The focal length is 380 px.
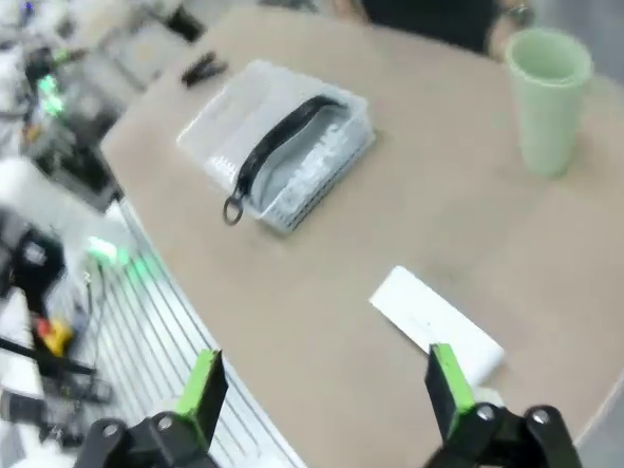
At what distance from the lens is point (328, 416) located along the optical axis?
1.275 ft

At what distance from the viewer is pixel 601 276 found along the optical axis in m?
0.325

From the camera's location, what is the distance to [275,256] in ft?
1.706

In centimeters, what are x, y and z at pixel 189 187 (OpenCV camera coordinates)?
(-22.7, -8.7, 67.7)

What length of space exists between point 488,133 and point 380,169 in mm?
158

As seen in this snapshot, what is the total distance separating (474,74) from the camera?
51.6 cm

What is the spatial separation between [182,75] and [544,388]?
94.8 cm

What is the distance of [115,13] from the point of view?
1.725 metres

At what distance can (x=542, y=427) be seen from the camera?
85 millimetres

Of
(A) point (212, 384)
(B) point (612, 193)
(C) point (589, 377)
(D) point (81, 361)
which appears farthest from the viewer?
(D) point (81, 361)

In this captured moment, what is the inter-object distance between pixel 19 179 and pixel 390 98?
2.443 ft

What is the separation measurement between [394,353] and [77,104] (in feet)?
7.234

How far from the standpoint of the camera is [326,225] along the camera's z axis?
0.508 m

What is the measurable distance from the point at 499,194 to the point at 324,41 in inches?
19.60

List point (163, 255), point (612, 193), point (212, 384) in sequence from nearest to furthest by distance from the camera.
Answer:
point (212, 384), point (612, 193), point (163, 255)

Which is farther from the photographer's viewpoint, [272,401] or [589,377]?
[272,401]

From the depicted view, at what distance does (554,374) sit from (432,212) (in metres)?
0.239

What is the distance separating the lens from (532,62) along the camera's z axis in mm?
333

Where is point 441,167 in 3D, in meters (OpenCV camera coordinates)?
(0.170, -0.087, 0.472)

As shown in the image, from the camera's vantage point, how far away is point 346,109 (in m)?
0.512

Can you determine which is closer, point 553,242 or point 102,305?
point 553,242

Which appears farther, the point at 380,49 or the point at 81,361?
the point at 81,361

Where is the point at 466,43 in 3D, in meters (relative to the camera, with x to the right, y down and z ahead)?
(0.304, -0.374, 0.641)
